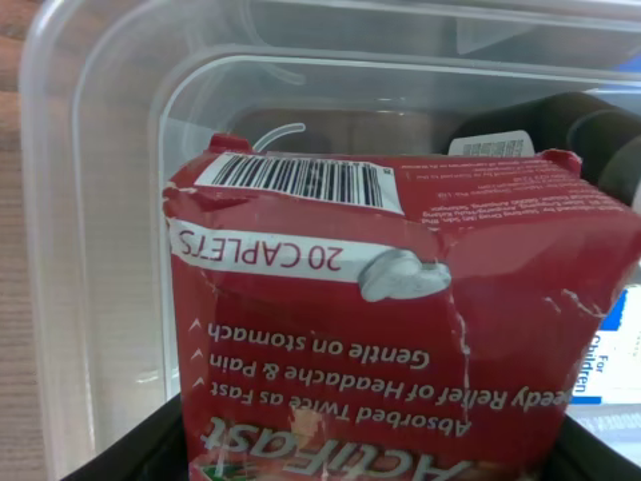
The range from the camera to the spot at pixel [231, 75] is 15 cm.
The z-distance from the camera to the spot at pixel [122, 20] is 15 cm.
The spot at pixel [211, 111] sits 15 cm from the camera.
